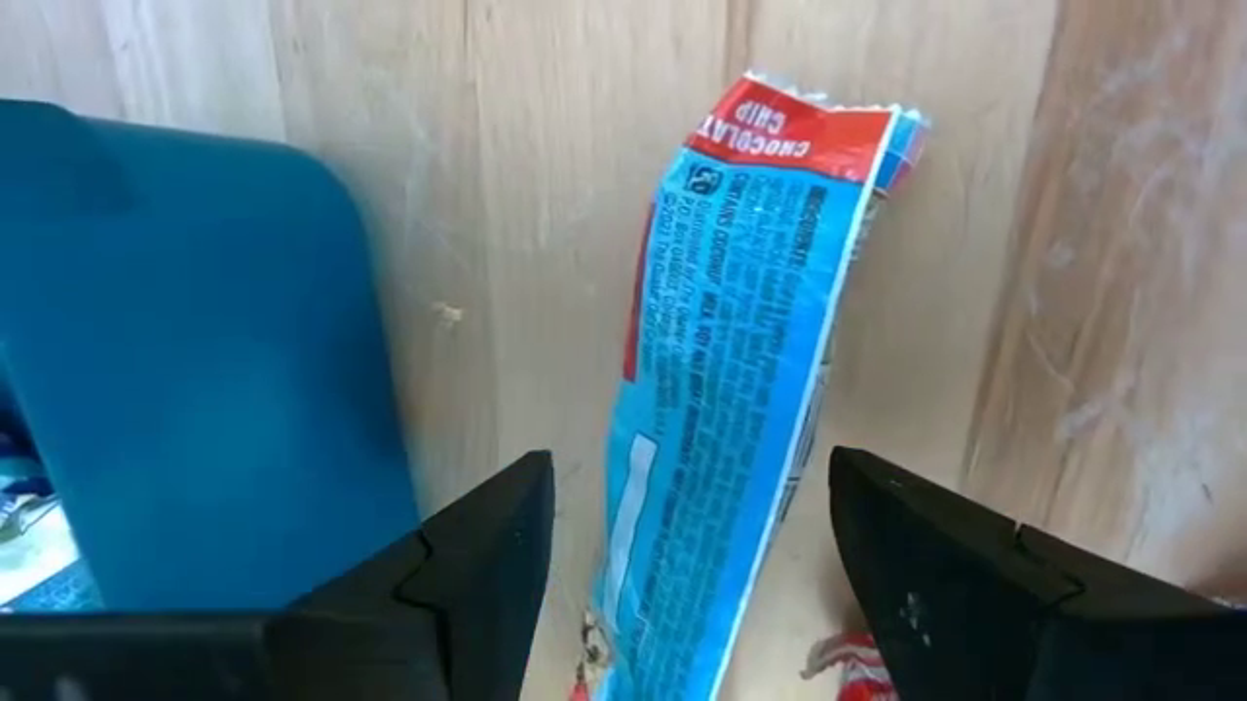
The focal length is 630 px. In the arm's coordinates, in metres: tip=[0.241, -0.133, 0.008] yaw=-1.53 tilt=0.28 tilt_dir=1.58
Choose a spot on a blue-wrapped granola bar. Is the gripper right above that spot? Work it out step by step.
Blue-wrapped granola bar: pixel (731, 390)
Where the gripper would land: (687, 467)
Error right in the image ~ 0.008 m
Error up in the image ~ 0.016 m
Image right, in the arm's axes = (cos(yaw), sin(yaw)) = (cos(-1.53), sin(-1.53)) = (0.041, -0.999)
Image up, in the arm's axes = (-sin(yaw), cos(yaw)) = (0.999, 0.041)
Move = error right * image right + error up * image up = 0.008 * (0.041, -0.999) + 0.016 * (0.999, 0.041) = (0.016, -0.007) m
Target = tip + move = (0.241, -0.133) + (0.016, -0.007) = (0.257, -0.140) m
Length of the move = sqrt(0.016**2 + (-0.007)**2) = 0.017 m
Lined up (within 0.02 m)? 0.017 < 0.02, so yes
